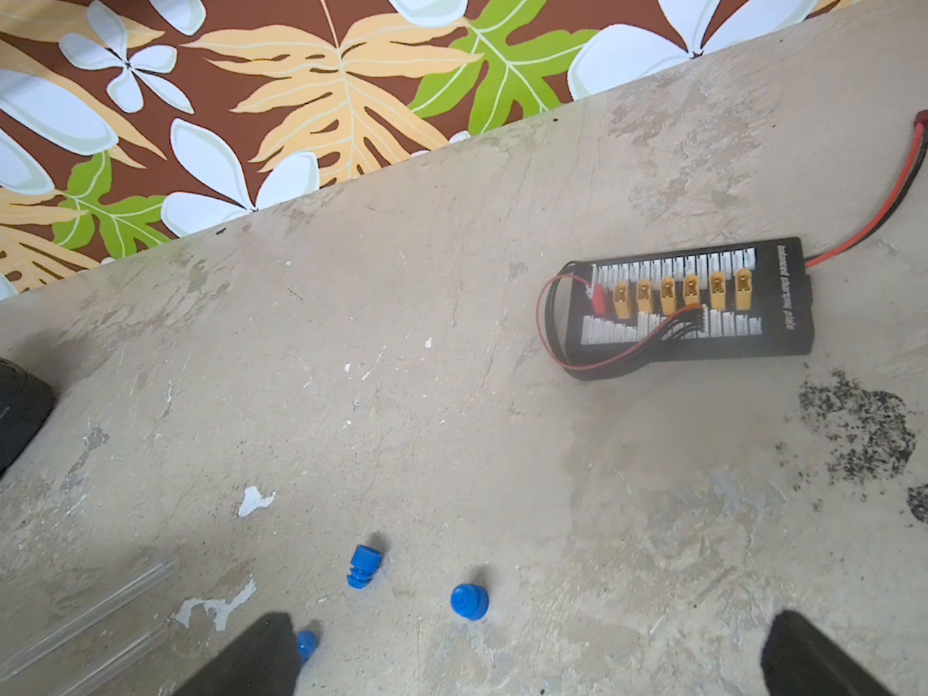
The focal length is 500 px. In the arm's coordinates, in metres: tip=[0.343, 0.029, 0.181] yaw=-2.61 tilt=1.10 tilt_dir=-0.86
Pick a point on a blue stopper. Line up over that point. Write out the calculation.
Blue stopper: at (468, 598)
Going straight down, the gripper lands at: (651, 691)
Gap right in the picture ≈ -0.087 m
Gap up in the picture ≈ 0.038 m
Picture right, in the arm's axes = (cos(yaw), sin(yaw)) = (cos(-2.61), sin(-2.61)) = (-0.862, -0.507)
Picture up, in the arm's axes = (-sin(yaw), cos(yaw)) = (0.507, -0.862)
Move = gap right × picture right + gap up × picture up = -0.087 × (-0.862, -0.507) + 0.038 × (0.507, -0.862) = (0.094, 0.011) m
Target = tip + move = (0.343, 0.029) + (0.094, 0.011) = (0.437, 0.040) m
Length of the move = √(0.094² + 0.011²) = 0.095 m
Lined up before the move (within 0.02 m)? 0.095 ≥ 0.02, so no
